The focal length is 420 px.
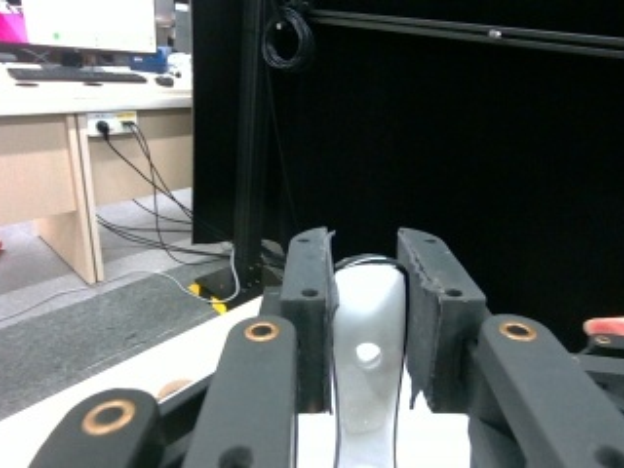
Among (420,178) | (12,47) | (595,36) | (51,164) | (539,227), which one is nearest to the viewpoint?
(595,36)

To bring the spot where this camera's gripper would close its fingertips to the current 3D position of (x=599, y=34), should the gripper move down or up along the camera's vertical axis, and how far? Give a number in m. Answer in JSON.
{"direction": "up", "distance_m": 0.404}

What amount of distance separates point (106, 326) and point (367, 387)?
1604mm

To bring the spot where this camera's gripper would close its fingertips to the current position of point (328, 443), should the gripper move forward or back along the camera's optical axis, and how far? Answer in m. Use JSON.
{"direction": "back", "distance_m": 0.019}

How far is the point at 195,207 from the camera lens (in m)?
1.599

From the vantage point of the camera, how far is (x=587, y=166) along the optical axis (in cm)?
87.1

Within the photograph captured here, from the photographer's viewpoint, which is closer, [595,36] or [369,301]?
[369,301]

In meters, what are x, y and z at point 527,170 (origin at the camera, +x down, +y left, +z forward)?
(-0.147, -0.499, 0.956)

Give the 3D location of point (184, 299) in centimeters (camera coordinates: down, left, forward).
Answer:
(25.6, 49.8, 167.4)

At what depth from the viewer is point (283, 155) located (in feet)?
4.863

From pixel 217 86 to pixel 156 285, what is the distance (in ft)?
2.748

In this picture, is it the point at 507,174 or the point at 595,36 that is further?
the point at 507,174

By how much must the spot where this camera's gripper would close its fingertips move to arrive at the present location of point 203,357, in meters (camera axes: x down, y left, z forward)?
(0.142, 0.144, 0.401)

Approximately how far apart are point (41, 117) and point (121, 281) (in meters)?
0.688

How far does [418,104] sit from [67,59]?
4.710 ft

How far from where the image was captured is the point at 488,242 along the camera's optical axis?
3.472 ft

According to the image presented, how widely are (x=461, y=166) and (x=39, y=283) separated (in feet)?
5.254

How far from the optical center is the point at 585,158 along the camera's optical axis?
34.23 inches

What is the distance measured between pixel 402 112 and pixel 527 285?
55.4cm

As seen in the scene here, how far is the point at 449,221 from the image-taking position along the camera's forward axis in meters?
1.123

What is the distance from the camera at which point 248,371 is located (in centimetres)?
5.8

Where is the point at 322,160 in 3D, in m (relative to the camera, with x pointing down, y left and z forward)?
(-0.238, -0.036, 1.378)

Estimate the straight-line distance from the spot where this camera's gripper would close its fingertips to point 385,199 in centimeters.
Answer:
116.3

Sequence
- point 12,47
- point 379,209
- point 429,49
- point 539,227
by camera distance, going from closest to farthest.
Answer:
point 539,227 → point 429,49 → point 379,209 → point 12,47

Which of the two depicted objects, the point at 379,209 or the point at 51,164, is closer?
the point at 379,209

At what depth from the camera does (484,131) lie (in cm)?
100.5

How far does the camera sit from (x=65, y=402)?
1.443 ft
